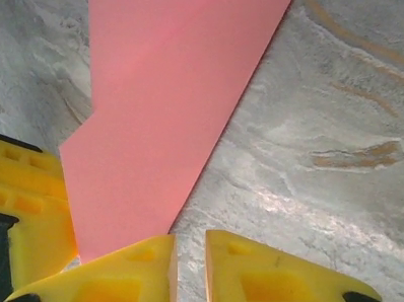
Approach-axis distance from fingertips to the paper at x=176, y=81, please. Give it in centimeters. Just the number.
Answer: 6.5
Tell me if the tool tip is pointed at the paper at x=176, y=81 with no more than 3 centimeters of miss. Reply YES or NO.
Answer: YES
